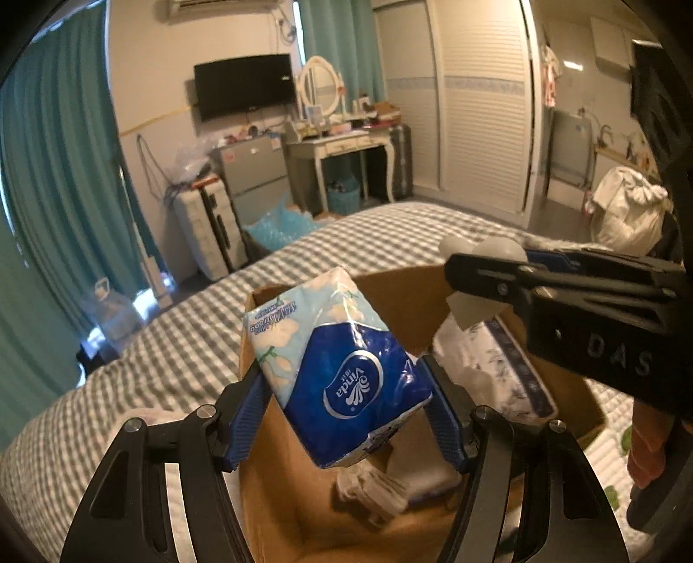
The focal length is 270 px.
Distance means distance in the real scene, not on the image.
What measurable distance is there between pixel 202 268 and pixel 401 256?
4.991ft

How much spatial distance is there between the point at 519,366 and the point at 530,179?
6.738 ft

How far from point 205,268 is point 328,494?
5.187 ft

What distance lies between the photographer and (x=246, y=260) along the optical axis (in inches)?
62.16

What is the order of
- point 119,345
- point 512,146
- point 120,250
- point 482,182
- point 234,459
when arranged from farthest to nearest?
point 482,182 > point 512,146 > point 120,250 > point 119,345 > point 234,459

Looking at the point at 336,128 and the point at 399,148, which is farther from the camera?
the point at 399,148

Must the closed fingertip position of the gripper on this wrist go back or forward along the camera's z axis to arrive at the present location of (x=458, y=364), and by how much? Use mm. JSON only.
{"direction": "forward", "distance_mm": 35}

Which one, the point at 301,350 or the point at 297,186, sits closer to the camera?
the point at 301,350

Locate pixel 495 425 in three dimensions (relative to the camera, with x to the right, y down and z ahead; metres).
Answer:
(0.047, 0.041, 0.066)

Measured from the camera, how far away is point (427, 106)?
1829mm

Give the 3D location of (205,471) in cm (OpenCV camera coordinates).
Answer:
(-3.4, 4.5, 4.9)

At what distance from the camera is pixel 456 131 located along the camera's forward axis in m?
1.765

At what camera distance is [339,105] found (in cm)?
181.2

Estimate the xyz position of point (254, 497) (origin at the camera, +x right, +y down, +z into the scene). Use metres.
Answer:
(-0.040, 0.094, 0.091)

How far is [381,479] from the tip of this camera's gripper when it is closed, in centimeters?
10.4

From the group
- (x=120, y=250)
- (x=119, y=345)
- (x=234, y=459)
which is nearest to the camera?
(x=234, y=459)

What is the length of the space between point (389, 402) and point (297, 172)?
2.015m

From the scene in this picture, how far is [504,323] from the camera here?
0.207 meters

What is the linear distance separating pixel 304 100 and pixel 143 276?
1735 mm

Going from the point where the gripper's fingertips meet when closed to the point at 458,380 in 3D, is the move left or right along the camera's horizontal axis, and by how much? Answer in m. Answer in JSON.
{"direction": "right", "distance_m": 0.078}

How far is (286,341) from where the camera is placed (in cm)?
10.1

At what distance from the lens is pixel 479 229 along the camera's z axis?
1.353 ft

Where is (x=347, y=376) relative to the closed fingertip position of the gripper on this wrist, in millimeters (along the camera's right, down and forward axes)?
(2, -5, -40)

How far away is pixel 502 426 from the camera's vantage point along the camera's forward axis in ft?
0.212

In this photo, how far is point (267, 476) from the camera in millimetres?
119

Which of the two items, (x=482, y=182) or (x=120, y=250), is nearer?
(x=120, y=250)

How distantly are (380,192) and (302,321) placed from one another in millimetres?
2334
